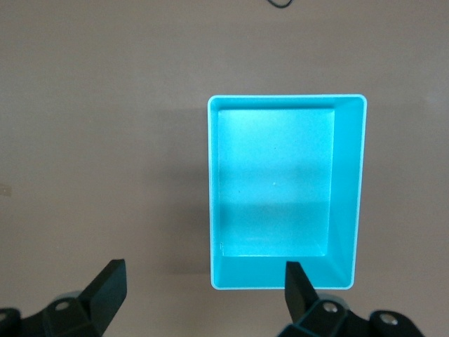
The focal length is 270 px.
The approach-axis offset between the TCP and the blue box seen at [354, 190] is 10.7 inches.
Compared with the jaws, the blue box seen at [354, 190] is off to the right.
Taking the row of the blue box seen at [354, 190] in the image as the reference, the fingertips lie below it.
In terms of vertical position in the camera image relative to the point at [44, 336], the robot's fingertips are further up.
